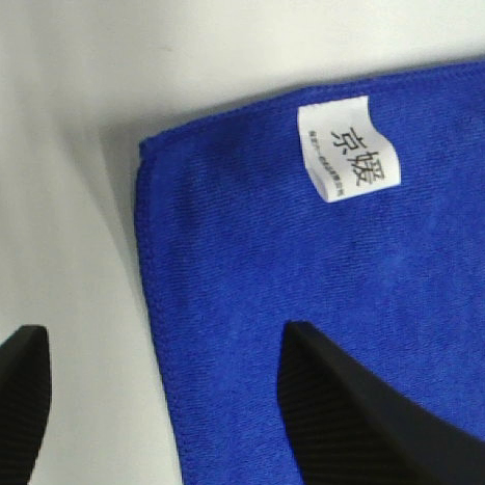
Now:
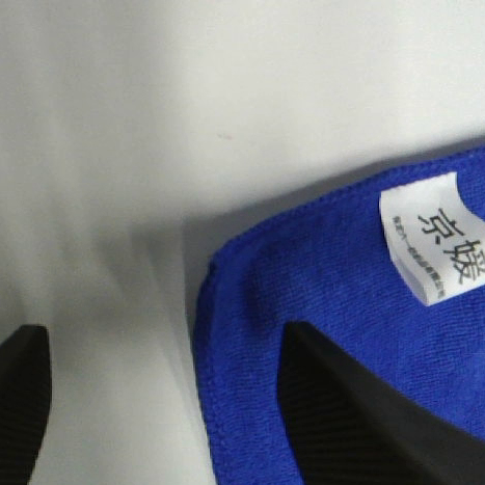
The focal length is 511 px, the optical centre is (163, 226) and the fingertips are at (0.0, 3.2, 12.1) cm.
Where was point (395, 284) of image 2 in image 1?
[312, 193]
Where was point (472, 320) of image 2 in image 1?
[379, 230]
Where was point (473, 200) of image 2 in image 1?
[382, 124]
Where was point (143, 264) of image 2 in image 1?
[94, 151]
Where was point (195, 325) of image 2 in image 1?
[135, 206]
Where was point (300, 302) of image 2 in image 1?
[227, 199]
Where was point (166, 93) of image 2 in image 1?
[115, 4]
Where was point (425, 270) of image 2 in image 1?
[329, 173]
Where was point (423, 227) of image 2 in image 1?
[334, 141]
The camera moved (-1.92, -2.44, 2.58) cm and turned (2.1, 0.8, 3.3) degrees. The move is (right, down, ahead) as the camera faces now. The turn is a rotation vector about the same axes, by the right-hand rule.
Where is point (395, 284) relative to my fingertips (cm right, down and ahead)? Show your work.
In image 1: (312, 193)
Lens distortion: small
Without the rotation = (312, 193) rotated by (-2.1, -0.8, -3.3) degrees = (302, 204)
Disparity in x = 302 − 395 = -93 px
Pixels from centre = 302 − 163 = 139 px
Depth = (focal length × move right − pixels from centre × move ahead) / disparity = (511 × (-1.92) − 139 × 2.58) / (-93) = (-981.12 − 358.62) / (-93) = -1339.74 / (-93) = 14.4 cm
Right of the camera = (x − centre x) × depth / focal length = (395 − 163) × 14.4 / 511 = 6.5 cm
Down from the camera = (y − centre y) × depth / focal length = (284 − 226) × 14.4 / 511 = 1.6 cm
Offset = (right, down, depth) − fingertips = (6.5, 1.6, 14.4) − (0.0, 3.2, 12.1) = (6.5, -1.6, 2.3) cm
Would the fingertips close on that exact spot? no
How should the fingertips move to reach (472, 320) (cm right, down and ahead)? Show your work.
In image 1: (379, 230)
Lens distortion: small
Without the rotation = (379, 230) rotated by (-2.1, -0.8, -3.3) degrees = (371, 236)
Disparity in x = 371 − 472 = -101 px
Pixels from centre = 371 − 163 = 208 px
Depth = (focal length × move right − pixels from centre × move ahead) / disparity = (511 × (-1.92) − 208 × 2.58) / (-101) = (-981.12 − 536.64) / (-101) = -1517.76 / (-101) = 15.0 cm
Right of the camera ≈ 8.9 cm
Down from the camera ≈ 2.7 cm
Offset = (right, down, depth) − fingertips = (8.9, 2.7, 15.0) − (0.0, 3.2, 12.1) = (8.9, -0.5, 2.9) cm
Would the fingertips close on that exact spot? no
